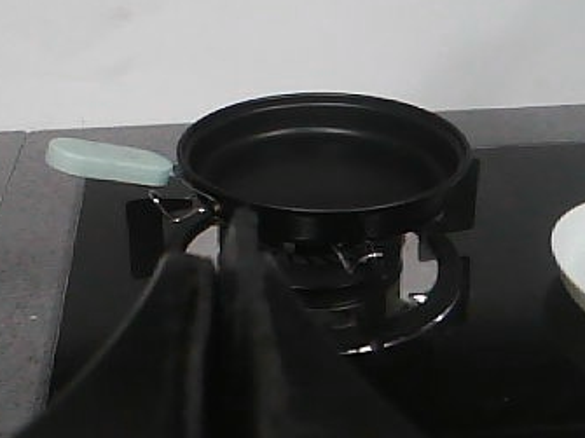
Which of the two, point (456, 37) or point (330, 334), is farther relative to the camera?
point (456, 37)

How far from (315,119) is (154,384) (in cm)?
48.9

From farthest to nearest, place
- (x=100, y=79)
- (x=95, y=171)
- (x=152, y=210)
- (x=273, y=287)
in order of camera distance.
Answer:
(x=100, y=79), (x=152, y=210), (x=95, y=171), (x=273, y=287)

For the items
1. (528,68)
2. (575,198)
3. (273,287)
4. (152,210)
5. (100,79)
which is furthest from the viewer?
(528,68)

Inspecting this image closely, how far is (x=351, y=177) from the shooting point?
53.6 cm

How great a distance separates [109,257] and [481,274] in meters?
0.23

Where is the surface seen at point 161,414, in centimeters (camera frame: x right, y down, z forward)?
(-1.2, 1.7, 7.7)

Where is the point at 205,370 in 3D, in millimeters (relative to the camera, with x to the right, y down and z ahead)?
(-10, 17, 96)

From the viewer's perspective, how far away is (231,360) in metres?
0.10

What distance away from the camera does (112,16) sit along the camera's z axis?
714 mm

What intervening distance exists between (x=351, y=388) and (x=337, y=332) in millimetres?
380

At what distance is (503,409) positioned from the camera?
1.420ft

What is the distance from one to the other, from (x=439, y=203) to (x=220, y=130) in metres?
0.15

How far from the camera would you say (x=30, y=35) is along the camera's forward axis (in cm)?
71.1

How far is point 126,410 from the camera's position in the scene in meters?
0.08

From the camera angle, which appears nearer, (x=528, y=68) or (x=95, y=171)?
(x=95, y=171)

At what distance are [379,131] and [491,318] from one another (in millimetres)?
134

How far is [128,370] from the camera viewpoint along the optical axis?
86 mm

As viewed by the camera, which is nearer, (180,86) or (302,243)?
(302,243)

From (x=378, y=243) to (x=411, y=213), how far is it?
24 mm

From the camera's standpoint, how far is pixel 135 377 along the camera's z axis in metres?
0.09

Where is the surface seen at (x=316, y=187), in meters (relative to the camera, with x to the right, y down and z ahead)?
(0.015, -0.019, 0.524)

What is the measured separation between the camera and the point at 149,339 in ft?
0.31
